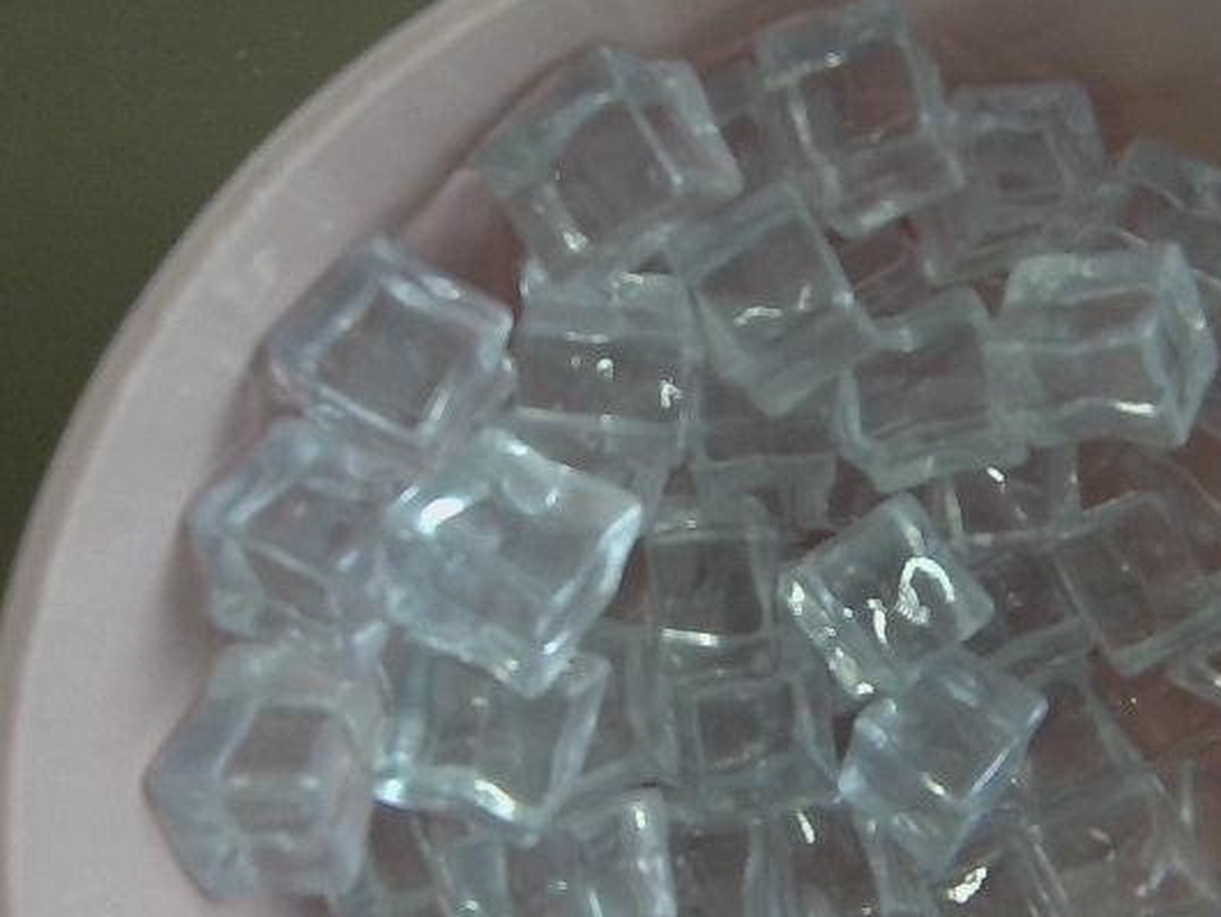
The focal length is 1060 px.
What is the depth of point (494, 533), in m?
0.141
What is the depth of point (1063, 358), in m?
0.157
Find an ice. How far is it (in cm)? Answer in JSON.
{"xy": [259, 782], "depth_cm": 12.8}
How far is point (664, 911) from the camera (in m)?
0.160
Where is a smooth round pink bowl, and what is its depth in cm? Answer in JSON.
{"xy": [1206, 49], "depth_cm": 14.3}
